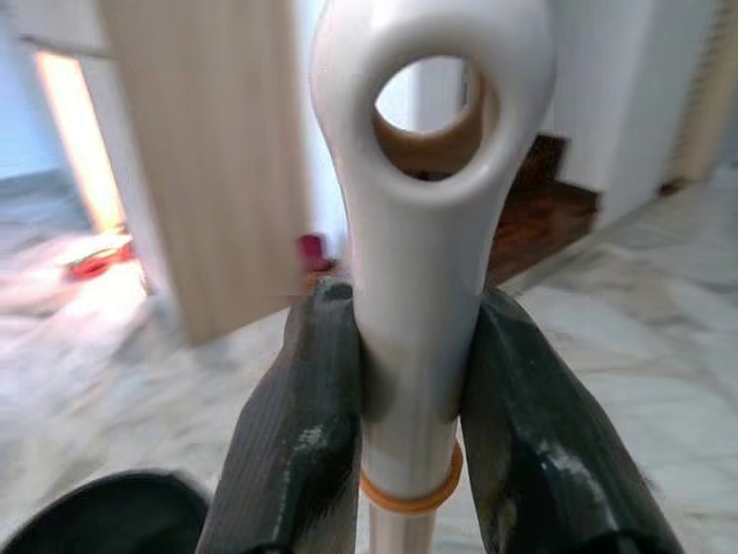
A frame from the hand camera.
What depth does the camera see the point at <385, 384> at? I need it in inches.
approximately 3.2 inches
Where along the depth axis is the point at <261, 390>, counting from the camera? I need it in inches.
approximately 2.8 inches
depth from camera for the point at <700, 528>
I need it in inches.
approximately 34.5 inches
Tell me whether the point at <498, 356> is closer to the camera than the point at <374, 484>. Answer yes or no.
yes
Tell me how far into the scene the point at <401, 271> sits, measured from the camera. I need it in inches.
approximately 2.6 inches
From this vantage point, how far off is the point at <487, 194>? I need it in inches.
approximately 2.5 inches
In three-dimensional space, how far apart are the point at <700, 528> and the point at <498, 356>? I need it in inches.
approximately 43.0 inches
